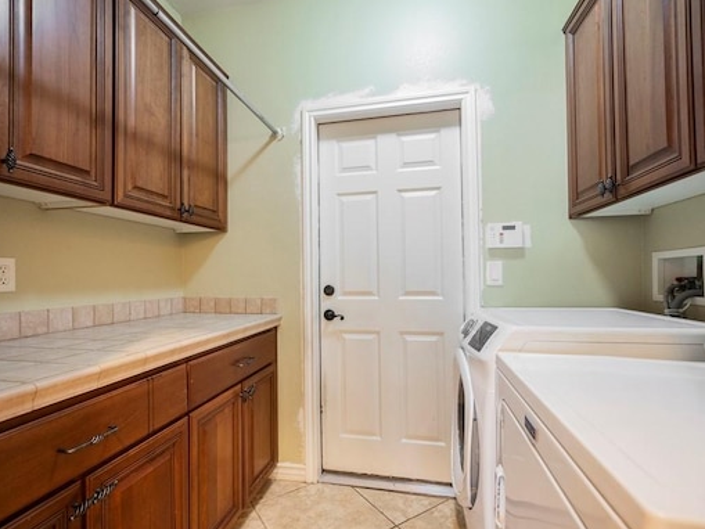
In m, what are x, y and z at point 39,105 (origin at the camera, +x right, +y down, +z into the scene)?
(-0.92, -0.47, 1.02)

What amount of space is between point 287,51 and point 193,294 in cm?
150

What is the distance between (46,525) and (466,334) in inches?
56.7

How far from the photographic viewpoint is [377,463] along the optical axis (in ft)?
6.31

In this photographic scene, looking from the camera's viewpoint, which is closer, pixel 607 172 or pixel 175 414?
pixel 175 414

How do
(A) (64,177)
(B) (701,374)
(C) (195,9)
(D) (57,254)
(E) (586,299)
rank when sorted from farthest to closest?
(C) (195,9) > (E) (586,299) > (D) (57,254) > (A) (64,177) > (B) (701,374)

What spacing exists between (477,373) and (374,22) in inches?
72.7

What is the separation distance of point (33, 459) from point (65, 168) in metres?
0.85

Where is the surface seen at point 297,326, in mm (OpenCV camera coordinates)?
(-315, 351, 1960)

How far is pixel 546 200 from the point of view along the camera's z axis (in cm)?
177

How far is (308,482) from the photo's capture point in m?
1.89

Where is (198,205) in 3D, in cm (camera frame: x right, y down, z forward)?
(-79, -30, 178)

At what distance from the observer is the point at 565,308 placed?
1.73 meters

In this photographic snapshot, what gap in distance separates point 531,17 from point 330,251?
153 cm

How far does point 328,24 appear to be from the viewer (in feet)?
6.51

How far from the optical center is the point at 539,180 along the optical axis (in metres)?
1.78

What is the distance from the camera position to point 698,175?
3.53 feet

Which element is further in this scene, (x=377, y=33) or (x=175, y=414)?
(x=377, y=33)

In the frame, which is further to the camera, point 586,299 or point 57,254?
point 586,299

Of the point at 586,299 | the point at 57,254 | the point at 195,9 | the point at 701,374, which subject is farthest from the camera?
the point at 195,9

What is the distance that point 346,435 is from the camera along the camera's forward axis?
1.96m

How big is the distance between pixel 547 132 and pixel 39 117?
80.2 inches

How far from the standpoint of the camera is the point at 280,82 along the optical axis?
2026mm
